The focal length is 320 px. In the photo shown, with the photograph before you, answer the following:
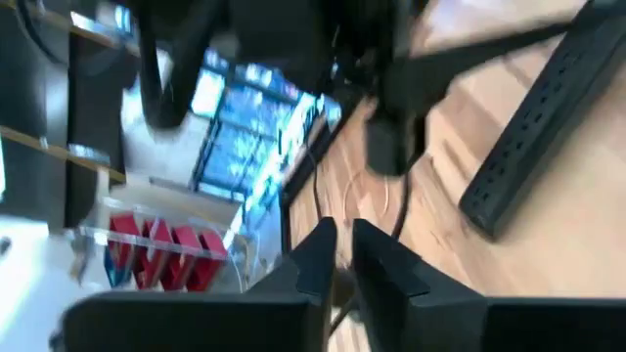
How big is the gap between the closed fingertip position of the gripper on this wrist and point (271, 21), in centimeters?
9.1

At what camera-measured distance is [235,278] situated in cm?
396.3

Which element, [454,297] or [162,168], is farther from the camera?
[162,168]

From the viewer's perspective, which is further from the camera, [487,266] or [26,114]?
[26,114]

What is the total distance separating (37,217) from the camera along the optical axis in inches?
132.09

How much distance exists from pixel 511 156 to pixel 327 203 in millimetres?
466

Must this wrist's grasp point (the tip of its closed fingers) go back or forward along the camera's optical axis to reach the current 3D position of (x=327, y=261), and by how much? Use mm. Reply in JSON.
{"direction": "back", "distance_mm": 37}

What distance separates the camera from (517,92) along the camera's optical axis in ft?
1.21

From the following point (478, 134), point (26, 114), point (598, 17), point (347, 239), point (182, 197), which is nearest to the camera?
point (598, 17)

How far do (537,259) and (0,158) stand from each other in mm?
4321

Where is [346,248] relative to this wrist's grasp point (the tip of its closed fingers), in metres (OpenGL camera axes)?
(0.049, -0.114, -0.498)

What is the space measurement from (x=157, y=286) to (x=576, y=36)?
3973 mm

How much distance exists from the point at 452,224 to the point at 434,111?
0.19 m

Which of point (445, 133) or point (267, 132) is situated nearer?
point (445, 133)

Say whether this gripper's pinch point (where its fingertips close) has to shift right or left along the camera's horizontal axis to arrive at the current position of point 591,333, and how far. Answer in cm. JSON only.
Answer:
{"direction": "right", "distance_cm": 2.0}

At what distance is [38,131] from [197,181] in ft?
5.17

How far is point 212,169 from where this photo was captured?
3.90 metres

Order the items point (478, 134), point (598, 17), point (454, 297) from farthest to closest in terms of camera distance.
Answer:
1. point (478, 134)
2. point (598, 17)
3. point (454, 297)

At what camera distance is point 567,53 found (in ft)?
0.97

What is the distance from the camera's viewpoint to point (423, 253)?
429mm

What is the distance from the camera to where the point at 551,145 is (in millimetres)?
288

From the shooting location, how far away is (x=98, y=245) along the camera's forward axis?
355.4cm

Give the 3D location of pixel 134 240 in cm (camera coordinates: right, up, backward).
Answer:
(-193.6, -64.5, -335.4)

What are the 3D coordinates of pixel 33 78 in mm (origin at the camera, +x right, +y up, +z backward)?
(-2594, 927, -2882)

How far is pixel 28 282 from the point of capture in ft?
10.76

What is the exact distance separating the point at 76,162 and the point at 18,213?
841 millimetres

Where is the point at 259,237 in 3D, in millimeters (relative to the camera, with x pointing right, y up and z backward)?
(-683, -697, -3838)
